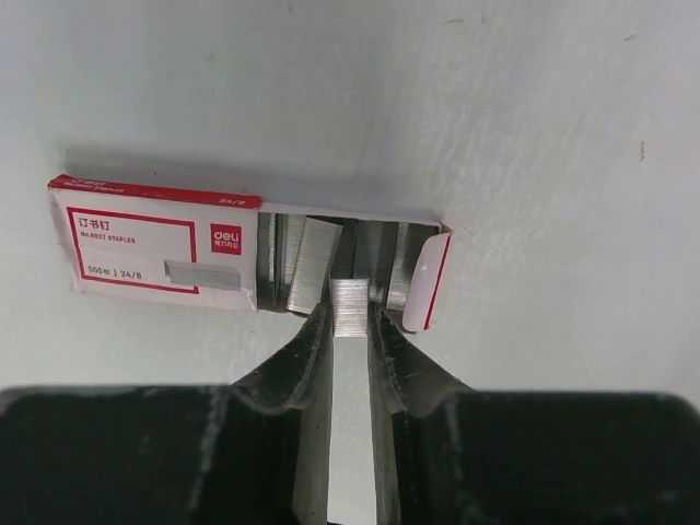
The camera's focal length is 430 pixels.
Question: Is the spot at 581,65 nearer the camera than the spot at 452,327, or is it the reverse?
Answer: the spot at 581,65

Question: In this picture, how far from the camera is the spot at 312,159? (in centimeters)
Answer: 13.5 cm

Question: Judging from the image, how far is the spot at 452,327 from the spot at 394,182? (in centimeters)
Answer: 6.0 cm

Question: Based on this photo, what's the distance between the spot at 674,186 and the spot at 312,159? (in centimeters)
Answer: 11.3 cm

